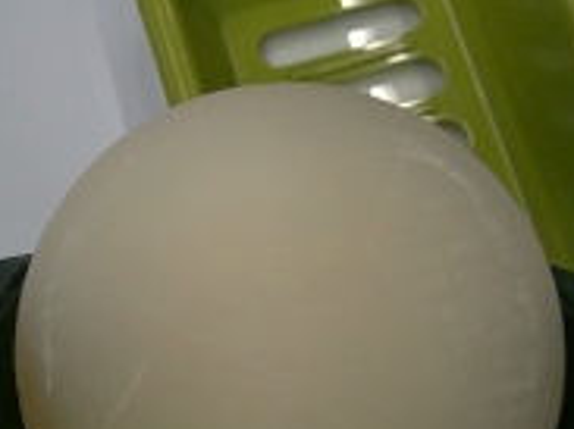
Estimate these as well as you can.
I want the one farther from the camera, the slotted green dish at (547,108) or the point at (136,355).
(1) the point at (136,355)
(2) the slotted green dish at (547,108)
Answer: (2) the slotted green dish at (547,108)
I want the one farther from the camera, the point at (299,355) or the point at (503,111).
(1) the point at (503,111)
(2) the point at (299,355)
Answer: (1) the point at (503,111)
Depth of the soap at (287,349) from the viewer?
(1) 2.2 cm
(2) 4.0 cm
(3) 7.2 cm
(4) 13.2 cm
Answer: (3) 7.2 cm
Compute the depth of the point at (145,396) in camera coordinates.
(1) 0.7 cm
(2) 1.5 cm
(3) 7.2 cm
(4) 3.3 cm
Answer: (3) 7.2 cm
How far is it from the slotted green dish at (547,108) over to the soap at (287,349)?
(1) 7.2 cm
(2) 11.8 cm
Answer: (2) 11.8 cm
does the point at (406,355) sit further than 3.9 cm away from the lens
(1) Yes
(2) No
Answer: (1) Yes
